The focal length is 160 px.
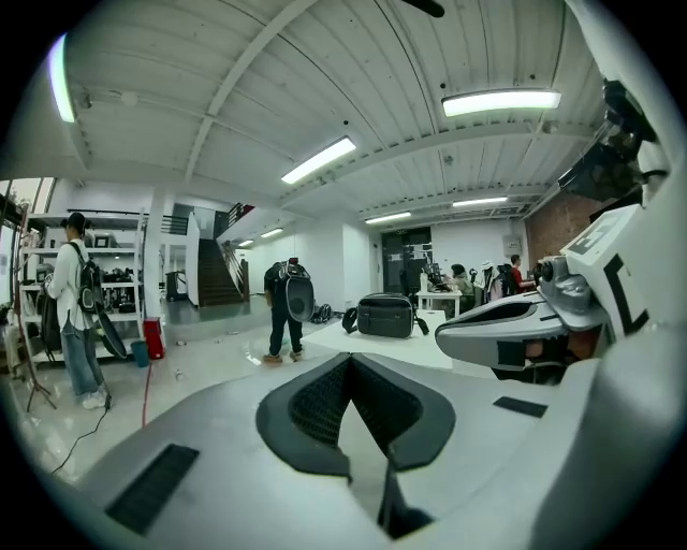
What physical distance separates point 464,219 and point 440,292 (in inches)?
129.01

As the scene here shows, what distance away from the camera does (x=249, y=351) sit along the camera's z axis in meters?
1.968

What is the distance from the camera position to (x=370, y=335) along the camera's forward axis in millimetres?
695

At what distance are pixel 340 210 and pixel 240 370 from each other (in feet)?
12.621

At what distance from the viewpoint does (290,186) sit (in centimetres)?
285.0

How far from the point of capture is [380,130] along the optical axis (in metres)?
1.571

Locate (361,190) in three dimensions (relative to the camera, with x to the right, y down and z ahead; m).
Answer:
(0.318, -1.904, 3.189)

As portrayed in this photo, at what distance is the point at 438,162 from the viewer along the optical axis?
81.76 inches

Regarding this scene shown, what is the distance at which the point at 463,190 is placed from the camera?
2788 mm

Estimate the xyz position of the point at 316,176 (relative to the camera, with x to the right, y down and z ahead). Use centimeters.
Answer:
(-54.7, -186.3, 260.6)

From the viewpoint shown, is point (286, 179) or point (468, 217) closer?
point (286, 179)

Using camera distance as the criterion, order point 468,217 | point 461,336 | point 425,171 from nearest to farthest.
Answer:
point 461,336 < point 425,171 < point 468,217

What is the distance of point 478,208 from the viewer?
3.180 meters

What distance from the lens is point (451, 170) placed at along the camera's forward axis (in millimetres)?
2207

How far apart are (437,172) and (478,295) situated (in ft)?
7.233

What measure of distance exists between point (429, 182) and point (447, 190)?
58.2cm

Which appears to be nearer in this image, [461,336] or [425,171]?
[461,336]

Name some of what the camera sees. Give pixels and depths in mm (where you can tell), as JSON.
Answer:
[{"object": "backpack", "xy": [300, 294]}, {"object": "bag", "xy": [384, 315], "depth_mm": 658}]
